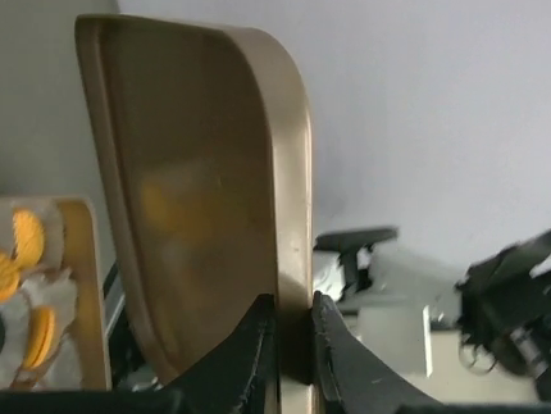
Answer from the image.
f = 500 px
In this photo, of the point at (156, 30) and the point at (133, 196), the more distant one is the point at (133, 196).
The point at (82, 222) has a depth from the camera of 42.1 centimetres.
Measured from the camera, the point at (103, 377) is 43.4 centimetres away.
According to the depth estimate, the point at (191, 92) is 16.5 centimetres from the camera.
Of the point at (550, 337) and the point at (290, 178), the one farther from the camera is the point at (550, 337).
